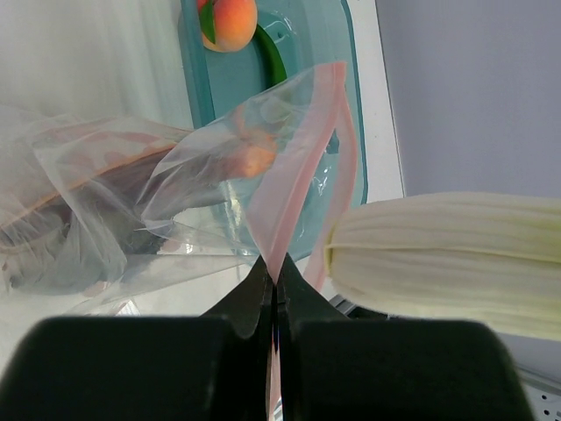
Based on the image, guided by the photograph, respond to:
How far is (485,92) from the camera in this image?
62.0cm

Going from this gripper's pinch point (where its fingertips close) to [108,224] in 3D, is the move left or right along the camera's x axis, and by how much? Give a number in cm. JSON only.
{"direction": "left", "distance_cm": 17.3}

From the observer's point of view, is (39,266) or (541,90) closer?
(39,266)

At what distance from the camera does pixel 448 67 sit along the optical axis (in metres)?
0.650

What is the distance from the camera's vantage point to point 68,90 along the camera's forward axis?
1.095 feet

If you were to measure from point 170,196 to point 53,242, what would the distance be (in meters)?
0.121

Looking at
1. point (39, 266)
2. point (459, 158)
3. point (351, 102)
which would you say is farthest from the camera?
point (459, 158)

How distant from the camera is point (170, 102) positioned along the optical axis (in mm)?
399

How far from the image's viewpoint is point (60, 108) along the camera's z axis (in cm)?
33.1

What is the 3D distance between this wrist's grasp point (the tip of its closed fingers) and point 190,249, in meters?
0.283

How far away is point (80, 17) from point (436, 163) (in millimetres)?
674

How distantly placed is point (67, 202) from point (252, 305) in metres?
0.313

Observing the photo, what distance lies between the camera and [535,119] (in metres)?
0.581

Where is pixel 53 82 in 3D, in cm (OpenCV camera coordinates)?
(-22.0, -12.6, 32.5)

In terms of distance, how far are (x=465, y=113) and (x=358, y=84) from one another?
29.7 centimetres

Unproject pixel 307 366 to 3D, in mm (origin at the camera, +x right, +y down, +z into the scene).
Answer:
(3, 15, 34)

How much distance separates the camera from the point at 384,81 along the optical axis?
26.09 inches

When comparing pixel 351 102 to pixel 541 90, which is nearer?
pixel 351 102

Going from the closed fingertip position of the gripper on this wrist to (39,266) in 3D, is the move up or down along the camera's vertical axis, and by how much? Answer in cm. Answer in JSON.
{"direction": "down", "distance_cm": 3.2}

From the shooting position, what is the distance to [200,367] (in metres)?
0.030

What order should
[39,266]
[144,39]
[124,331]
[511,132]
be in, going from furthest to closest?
[511,132], [144,39], [39,266], [124,331]

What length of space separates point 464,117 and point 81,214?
2.204ft

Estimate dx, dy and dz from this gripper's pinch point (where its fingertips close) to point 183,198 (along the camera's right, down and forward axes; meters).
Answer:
(-0.096, -0.034, 0.192)

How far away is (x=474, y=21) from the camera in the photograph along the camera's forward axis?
59.3 cm

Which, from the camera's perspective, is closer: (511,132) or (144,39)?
(144,39)

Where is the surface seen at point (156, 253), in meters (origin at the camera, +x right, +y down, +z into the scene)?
(-0.141, 0.044, 0.382)

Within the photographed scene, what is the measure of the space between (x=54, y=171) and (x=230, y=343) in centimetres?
36.0
